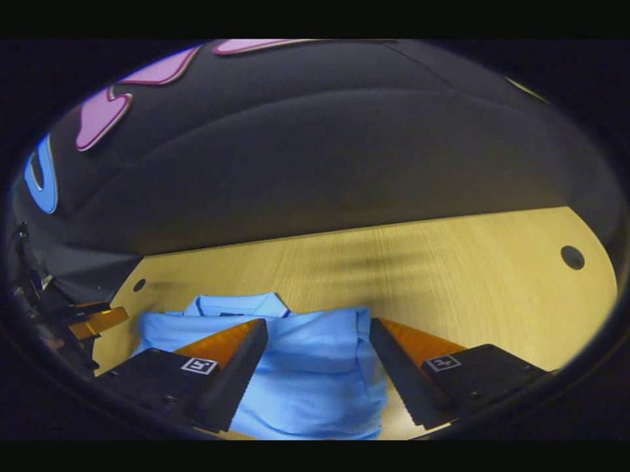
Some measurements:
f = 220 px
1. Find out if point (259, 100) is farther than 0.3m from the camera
No
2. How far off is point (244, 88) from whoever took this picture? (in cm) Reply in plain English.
Relative to the camera, point (244, 88) sits at a depth of 16.3cm.
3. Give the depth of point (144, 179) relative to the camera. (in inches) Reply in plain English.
The z-distance from the camera to point (144, 179) is 9.7in.
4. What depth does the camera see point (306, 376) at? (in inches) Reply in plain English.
Point (306, 376) has a depth from the camera of 6.9in.
